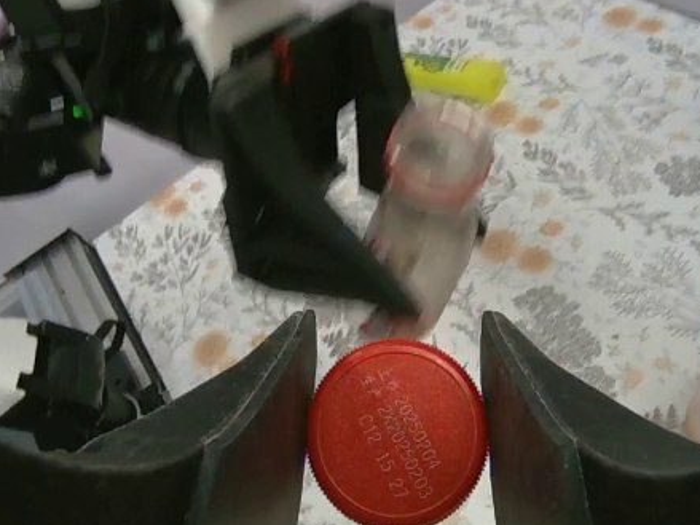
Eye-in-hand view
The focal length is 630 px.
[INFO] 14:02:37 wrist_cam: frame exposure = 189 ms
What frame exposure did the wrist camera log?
189 ms

How much distance separates the camera from the round red plastic cap at [396, 436]? [cm] A rough figure will do.
13

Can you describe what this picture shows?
Your gripper is around an item with a red top, while another black robot gripper holds a blurry, clear container over a patterned surface, with a yellow-green object lying behind.

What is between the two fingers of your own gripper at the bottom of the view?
A round red cap with printed numbers on it is between your gripper's fingers.

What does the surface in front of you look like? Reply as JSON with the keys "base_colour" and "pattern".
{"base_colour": "white", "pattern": "grey leafy plants and orange spots"}

